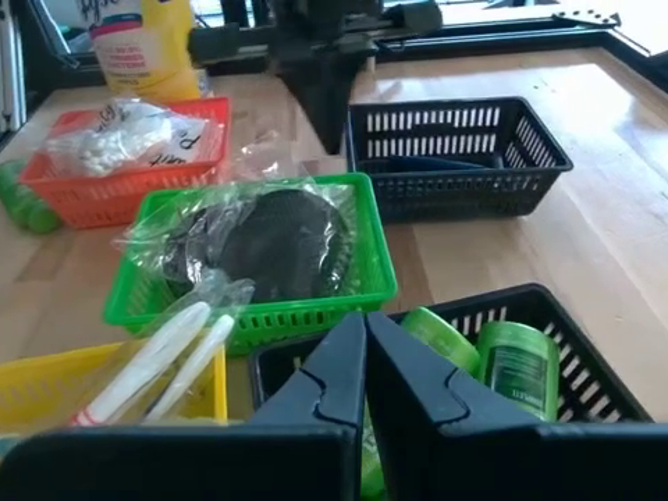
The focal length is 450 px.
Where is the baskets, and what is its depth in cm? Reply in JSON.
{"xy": [457, 153], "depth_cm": 41.0}
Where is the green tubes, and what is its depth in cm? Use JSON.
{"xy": [515, 365], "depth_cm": 20.1}
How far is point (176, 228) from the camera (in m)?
0.273
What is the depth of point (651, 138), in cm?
42.8
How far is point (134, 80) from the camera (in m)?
0.448
